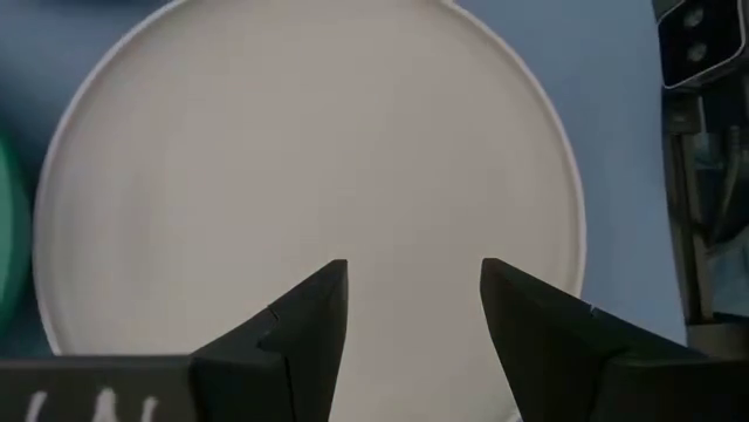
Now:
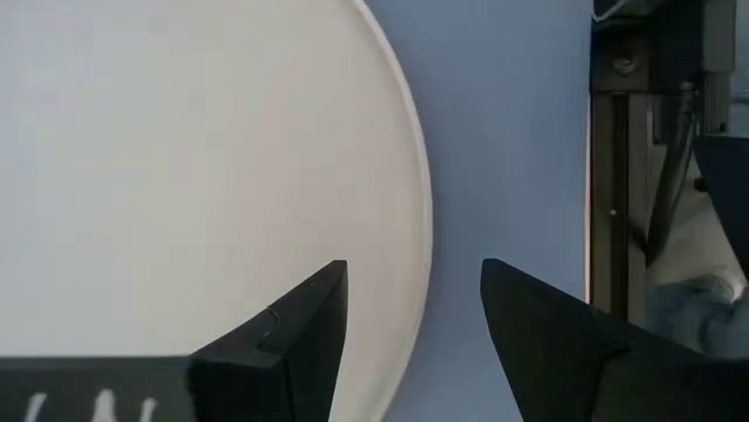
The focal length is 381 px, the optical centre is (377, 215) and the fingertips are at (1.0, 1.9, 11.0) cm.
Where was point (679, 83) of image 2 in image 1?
[729, 126]
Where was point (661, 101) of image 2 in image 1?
[715, 137]
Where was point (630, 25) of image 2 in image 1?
[686, 92]
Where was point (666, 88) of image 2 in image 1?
[715, 129]
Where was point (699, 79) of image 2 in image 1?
[743, 124]
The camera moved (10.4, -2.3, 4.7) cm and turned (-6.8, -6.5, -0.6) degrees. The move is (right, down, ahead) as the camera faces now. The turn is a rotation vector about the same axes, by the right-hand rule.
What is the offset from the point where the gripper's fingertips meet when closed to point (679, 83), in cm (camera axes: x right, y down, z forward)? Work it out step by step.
In image 1: (729, 126)
Lens distortion: small
Without the rotation = (729, 126) rotated by (6.8, 6.5, 0.6) degrees = (837, 66)
Disparity in x = 837 - 679 = 158 px
Pixels from centre = 837 - 377 = 460 px
Depth = (focal length · move right - pixels from centre · move ahead) / disparity = (381 · 10.4 - 460 · 4.7) / 158 = (3962.4 - 2162) / 158 = 1800.4 / 158 = 11.4 cm
Right of the camera ≈ 9.2 cm
Down from the camera ≈ -4.0 cm
From the fingertips = (right, down, depth) - fingertips = (9.2, -4.0, 11.4) - (1.0, 1.9, 11.0) = (8.2, -5.9, 0.4) cm
Would the fingertips close on that exact spot? no
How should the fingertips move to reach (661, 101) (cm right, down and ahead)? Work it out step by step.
In image 1: (715, 137)
Lens distortion: small
Without the rotation = (715, 137) rotated by (6.8, 6.5, 0.6) degrees = (817, 80)
Disparity in x = 817 - 661 = 156 px
Pixels from centre = 817 - 377 = 440 px
Depth = (focal length · move right - pixels from centre · move ahead) / disparity = (381 · 10.4 - 440 · 4.7) / 156 = (3962.4 - 2068) / 156 = 1894.4 / 156 = 12.1 cm
Right of the camera ≈ 9.2 cm
Down from the camera ≈ -3.7 cm
From the fingertips = (right, down, depth) - fingertips = (9.2, -3.7, 12.1) - (1.0, 1.9, 11.0) = (8.2, -5.6, 1.1) cm
Would the fingertips close on that exact spot? no
